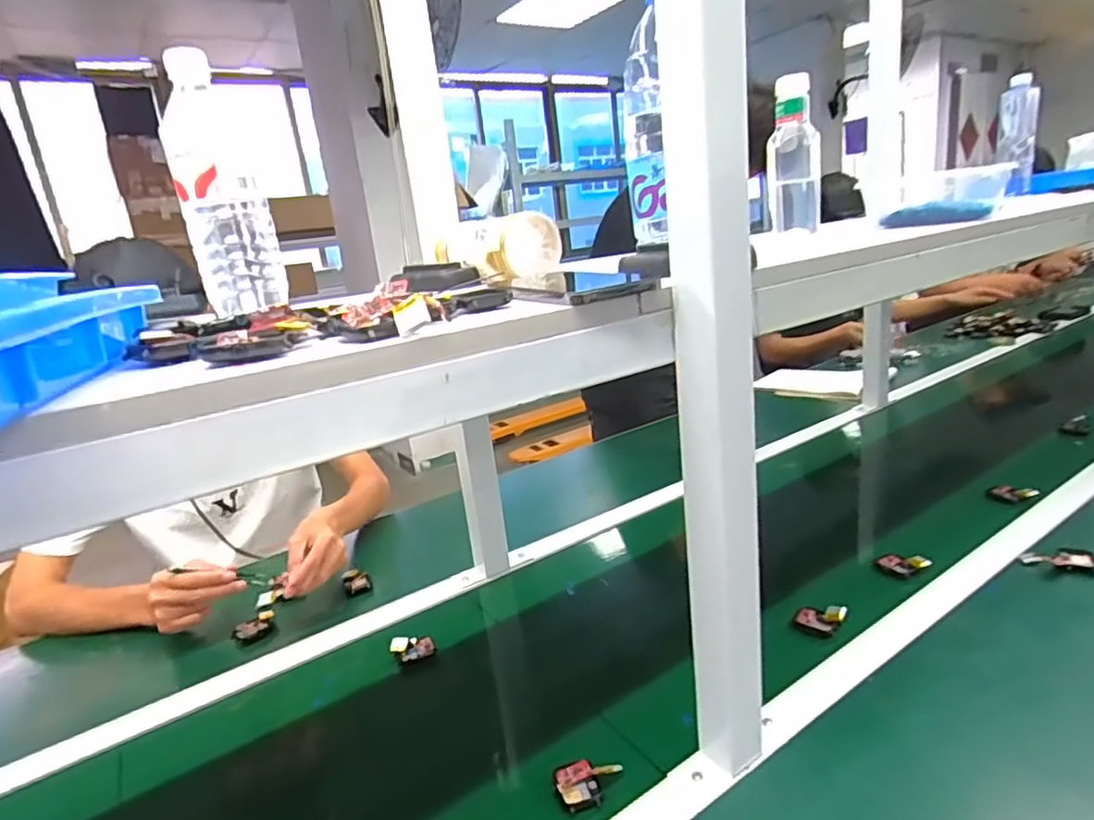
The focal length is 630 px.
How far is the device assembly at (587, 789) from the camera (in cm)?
55.1
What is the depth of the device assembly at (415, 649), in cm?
75.7
